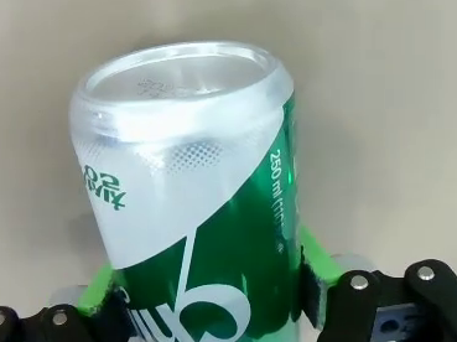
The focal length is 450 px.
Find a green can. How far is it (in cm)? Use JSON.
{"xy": [188, 221], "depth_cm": 8.8}
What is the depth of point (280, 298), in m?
0.11
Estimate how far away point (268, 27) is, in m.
0.13
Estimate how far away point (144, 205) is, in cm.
8.8
